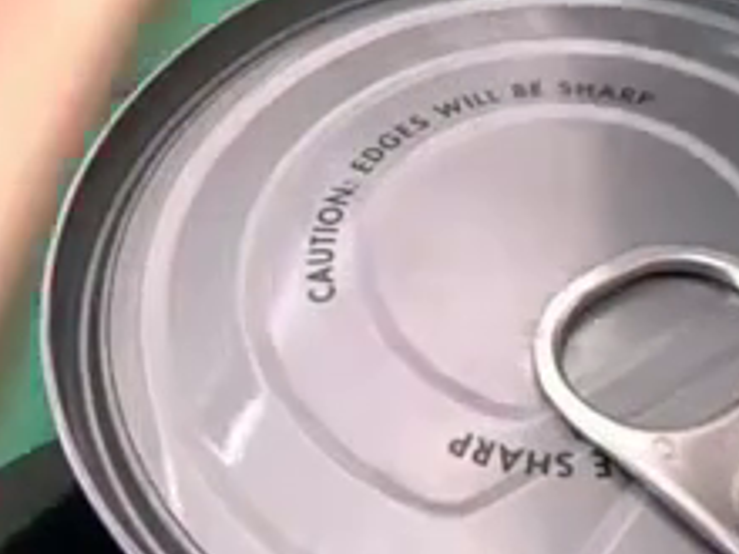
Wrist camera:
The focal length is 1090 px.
**What depth does the camera see the tuna can at (579,374) at?
A) 12 in B) 24 in C) 6 in D) 3 in**
D)

**What depth does the camera see the surface at (697,15) at?
A) 8 in B) 15 in C) 4 in**
C)

**What depth does the camera see the surface at (277,495) at?
A) 3 in B) 5 in**
A)

**What depth does the camera see the surface at (562,18) at?
A) 2 in B) 4 in**
B)

**What depth does the camera see the surface at (381,414) at?
A) 2 in B) 3 in C) 11 in D) 6 in**
B)

**What depth does the camera see the surface at (697,125) at?
A) 4 in B) 5 in**
A)

**Using depth, how far is the surface at (277,495) from the tuna can at (579,374) in inches? Roughly is fine.**
1 in.

